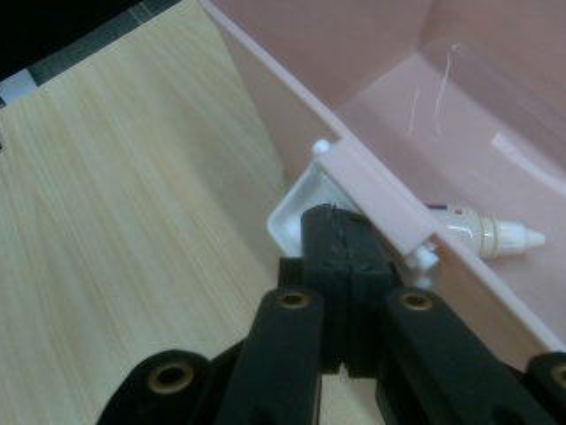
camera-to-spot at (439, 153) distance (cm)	22
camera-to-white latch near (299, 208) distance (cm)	10
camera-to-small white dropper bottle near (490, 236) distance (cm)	19
